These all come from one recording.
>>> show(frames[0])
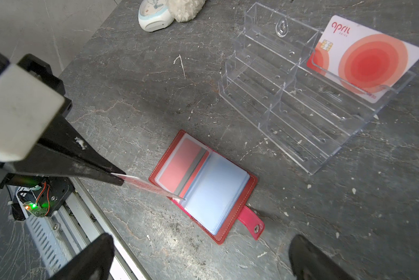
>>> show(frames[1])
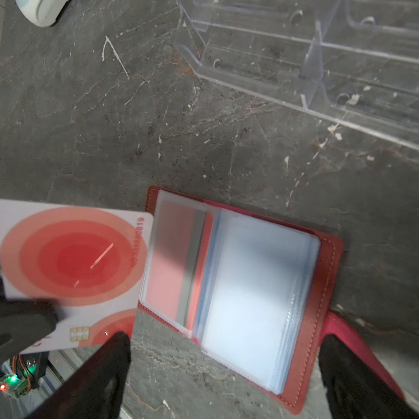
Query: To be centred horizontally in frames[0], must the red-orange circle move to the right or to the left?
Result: left
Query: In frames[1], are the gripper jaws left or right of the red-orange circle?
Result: right
